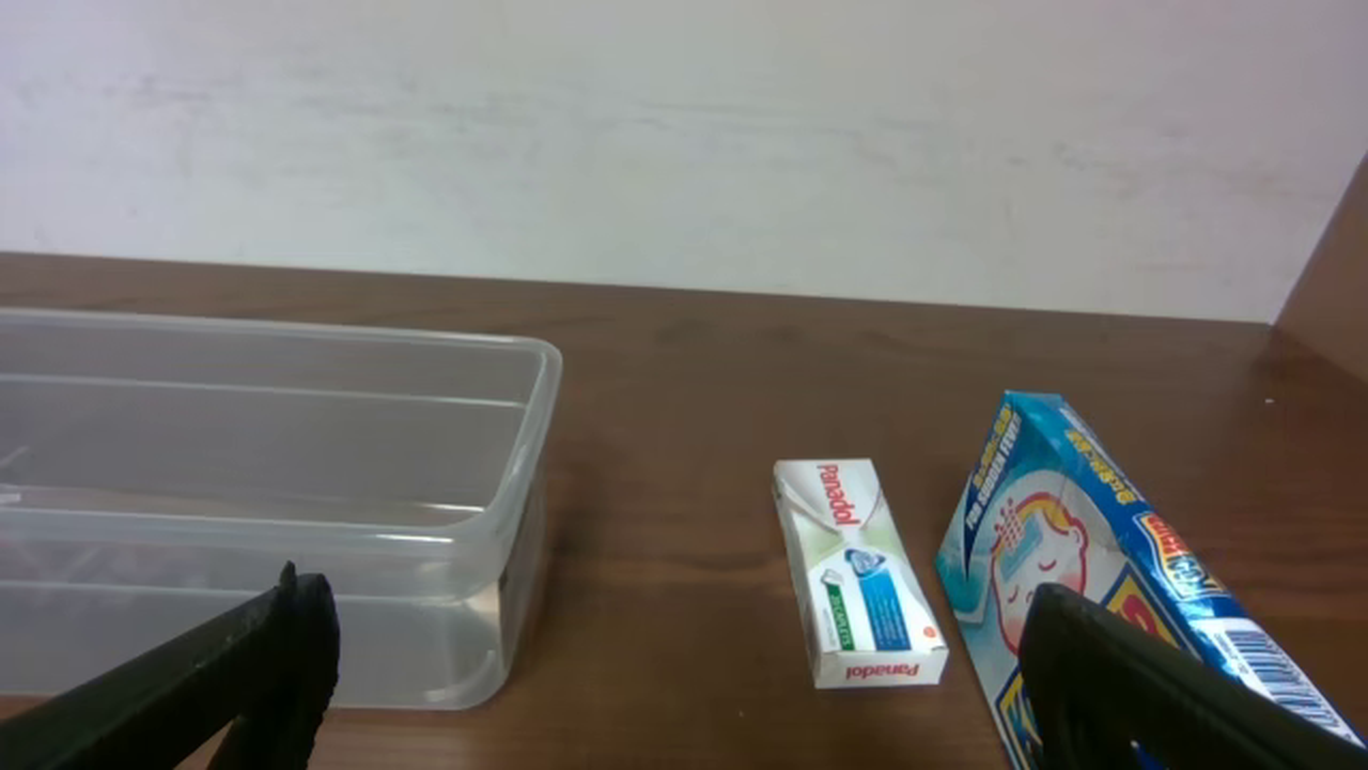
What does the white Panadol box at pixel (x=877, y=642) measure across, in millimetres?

Approximately 50 millimetres.

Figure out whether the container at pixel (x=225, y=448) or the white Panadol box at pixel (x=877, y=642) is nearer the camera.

The white Panadol box.

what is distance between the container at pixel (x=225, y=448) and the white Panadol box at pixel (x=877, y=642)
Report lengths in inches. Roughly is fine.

Approximately 12 inches.

